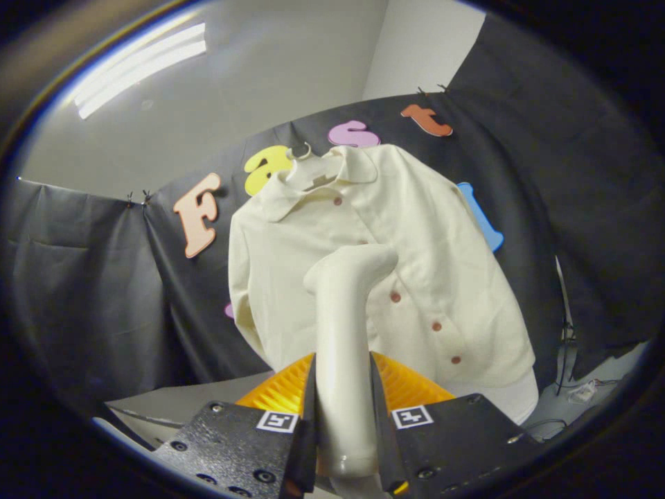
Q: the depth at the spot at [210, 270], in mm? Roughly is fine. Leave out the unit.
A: 722
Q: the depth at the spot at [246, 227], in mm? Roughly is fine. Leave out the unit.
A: 396
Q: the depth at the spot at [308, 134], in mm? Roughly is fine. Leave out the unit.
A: 864
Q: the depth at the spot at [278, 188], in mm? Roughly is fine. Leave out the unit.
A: 394
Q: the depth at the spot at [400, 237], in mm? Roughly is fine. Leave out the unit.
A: 343
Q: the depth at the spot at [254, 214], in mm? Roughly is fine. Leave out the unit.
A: 403
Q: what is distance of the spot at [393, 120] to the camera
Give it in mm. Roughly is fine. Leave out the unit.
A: 850
